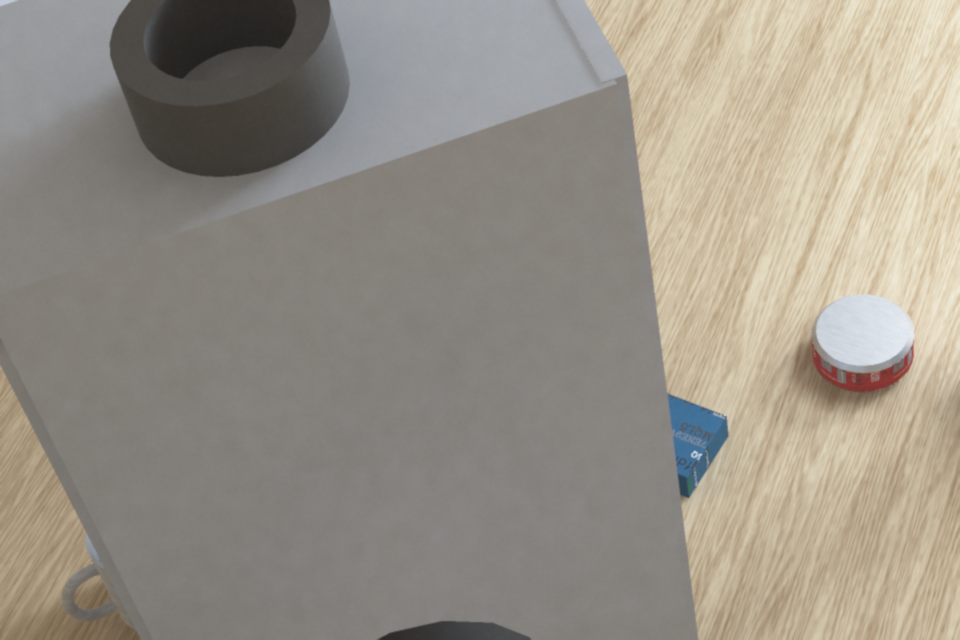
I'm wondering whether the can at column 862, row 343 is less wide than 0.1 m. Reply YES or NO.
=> YES.
